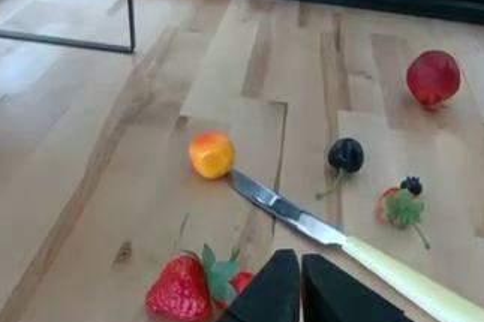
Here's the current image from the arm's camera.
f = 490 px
**After the strawberry at column 177, row 297 and the red apple-like ball trade places, the strawberry at column 177, row 297 ends up on which side of where it started in the image, left or right?**
Right

**If you trim the photo inward from its right edge, which gets cut off first, the red apple-like ball or the strawberry at column 177, row 297?**
The red apple-like ball

**Comparing closeness to the camera, which of these claims is a mistake: the strawberry at column 177, row 297 is nearer or the red apple-like ball is nearer?**
The red apple-like ball is nearer

**Sorting objects by depth in ascending order, with depth measured from the camera, which comes last, the red apple-like ball or the strawberry at column 177, row 297?**
The red apple-like ball

